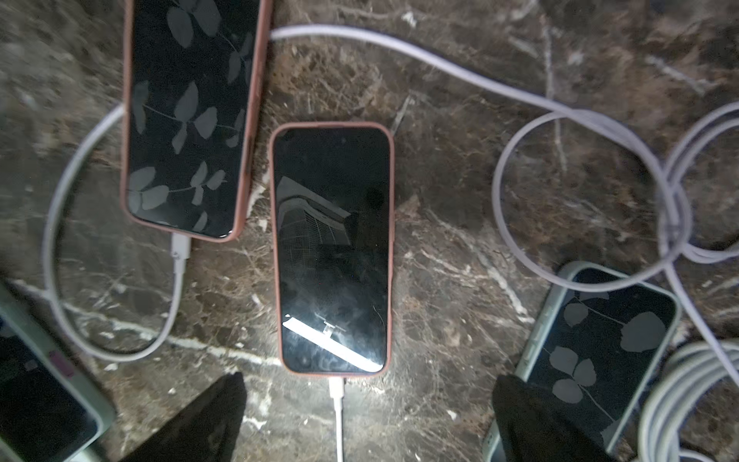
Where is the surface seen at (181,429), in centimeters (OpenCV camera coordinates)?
(-4.7, 4.6, 6.6)

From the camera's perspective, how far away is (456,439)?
0.611 ft

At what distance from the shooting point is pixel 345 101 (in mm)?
160

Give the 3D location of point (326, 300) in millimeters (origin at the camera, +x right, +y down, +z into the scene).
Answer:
(-25, 39, 170)

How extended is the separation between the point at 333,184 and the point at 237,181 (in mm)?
60

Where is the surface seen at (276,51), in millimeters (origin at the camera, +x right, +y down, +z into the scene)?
(-54, -106, 158)

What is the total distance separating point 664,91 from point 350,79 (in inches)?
7.43

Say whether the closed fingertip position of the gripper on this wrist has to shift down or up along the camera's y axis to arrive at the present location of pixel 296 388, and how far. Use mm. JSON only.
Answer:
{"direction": "down", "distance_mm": 50}

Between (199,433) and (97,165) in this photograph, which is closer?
(199,433)

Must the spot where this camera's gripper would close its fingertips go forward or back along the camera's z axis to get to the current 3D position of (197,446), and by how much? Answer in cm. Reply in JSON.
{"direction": "back", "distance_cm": 2.5}

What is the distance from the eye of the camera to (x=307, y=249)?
167 mm

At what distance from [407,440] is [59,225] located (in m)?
0.278

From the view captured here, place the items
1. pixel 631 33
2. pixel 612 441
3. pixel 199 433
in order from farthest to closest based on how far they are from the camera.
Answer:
pixel 612 441 > pixel 631 33 > pixel 199 433

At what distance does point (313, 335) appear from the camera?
172 mm

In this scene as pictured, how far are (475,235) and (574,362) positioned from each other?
101 mm

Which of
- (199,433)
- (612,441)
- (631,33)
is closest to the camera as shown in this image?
(199,433)

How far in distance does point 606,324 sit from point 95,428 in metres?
0.356

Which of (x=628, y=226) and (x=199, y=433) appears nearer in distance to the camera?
(x=199, y=433)

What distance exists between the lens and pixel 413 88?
15.8 centimetres

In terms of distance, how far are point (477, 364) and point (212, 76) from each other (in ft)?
0.791

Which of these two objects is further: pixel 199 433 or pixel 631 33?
pixel 631 33

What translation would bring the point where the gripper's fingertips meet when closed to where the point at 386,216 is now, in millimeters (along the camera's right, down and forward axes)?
(13, -62, 66)

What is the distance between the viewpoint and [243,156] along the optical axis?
0.157 m

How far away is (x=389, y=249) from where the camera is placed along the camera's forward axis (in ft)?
0.534

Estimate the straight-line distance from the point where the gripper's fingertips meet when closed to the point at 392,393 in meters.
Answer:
0.104

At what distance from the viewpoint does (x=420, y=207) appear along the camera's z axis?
0.166 meters

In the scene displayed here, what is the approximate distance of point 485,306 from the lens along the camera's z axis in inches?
6.82
